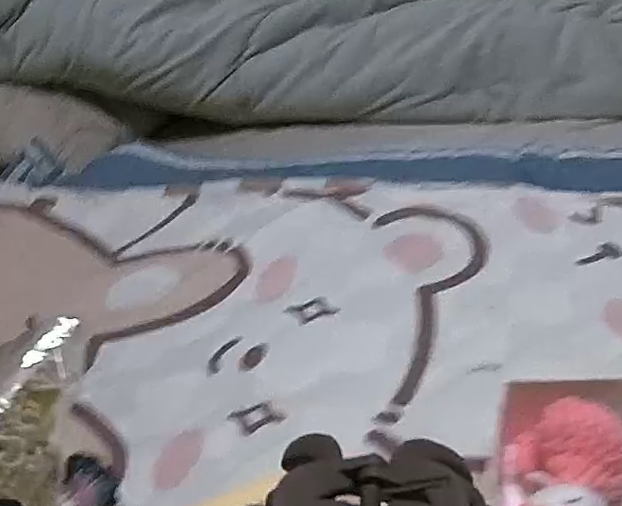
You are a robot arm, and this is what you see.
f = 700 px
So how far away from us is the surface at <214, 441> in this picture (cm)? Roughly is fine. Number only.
42
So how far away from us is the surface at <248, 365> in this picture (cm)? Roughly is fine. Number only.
47
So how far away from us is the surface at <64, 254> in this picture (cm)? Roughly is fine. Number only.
63
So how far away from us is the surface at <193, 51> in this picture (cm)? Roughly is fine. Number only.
77
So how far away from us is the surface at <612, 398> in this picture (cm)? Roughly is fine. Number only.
34
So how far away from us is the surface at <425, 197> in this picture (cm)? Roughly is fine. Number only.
59
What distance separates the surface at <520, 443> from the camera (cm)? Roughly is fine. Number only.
34
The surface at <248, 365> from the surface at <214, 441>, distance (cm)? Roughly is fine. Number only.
7
